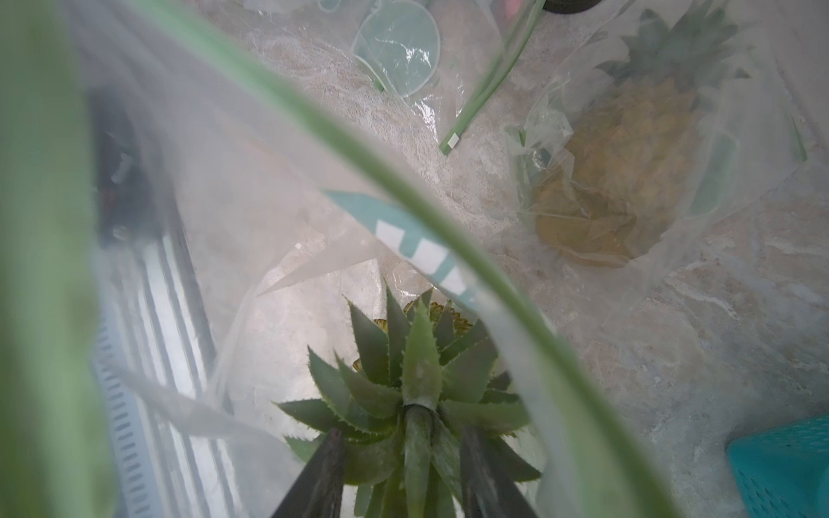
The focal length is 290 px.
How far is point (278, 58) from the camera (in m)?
0.380
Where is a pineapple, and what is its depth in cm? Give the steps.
Pixel: (605, 213)
Edge pixels: (591, 104), (694, 156)
Span in the image = sqrt((694 - 591)^2 + (156 - 104)^2) = 115 px
Actual span: about 8.9 cm
Distance from the camera = focal length * actual span / span in the image = 290 * 8.9 / 115 = 22.4 cm
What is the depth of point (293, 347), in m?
0.338
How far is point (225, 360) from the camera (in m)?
0.343
